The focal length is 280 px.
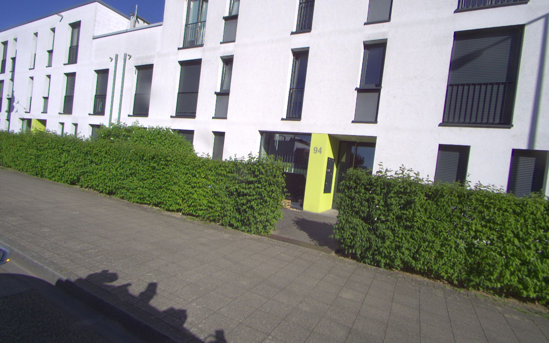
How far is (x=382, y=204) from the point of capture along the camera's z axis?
15.2 feet

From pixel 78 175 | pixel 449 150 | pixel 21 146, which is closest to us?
pixel 449 150

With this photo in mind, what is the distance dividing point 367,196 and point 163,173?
4.92 m

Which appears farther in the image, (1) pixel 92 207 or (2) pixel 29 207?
(1) pixel 92 207

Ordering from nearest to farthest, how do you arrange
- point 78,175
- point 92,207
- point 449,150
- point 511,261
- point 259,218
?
point 511,261 < point 259,218 < point 92,207 < point 449,150 < point 78,175

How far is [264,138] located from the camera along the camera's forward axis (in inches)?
417

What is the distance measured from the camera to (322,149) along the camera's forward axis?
351 inches

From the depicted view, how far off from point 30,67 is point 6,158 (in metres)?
10.8

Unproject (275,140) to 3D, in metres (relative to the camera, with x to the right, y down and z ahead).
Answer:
(-0.01, -1.53, 11.50)

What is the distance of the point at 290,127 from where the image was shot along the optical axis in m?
9.49

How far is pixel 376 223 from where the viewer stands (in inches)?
191

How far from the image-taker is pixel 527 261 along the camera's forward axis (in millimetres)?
3781

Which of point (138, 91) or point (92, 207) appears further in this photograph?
point (138, 91)

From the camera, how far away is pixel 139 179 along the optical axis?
755 cm

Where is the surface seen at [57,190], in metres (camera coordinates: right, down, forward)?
(-6.40, 0.33, 8.28)

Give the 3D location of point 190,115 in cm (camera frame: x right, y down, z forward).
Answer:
(-363, -259, 1198)

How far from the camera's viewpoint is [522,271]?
3813mm

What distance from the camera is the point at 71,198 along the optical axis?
7.42 meters

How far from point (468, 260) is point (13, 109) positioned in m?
27.4

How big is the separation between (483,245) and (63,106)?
833 inches

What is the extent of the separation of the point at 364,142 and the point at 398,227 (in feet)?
17.9

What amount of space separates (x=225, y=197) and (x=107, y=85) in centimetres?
1271

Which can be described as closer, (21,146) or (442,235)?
(442,235)
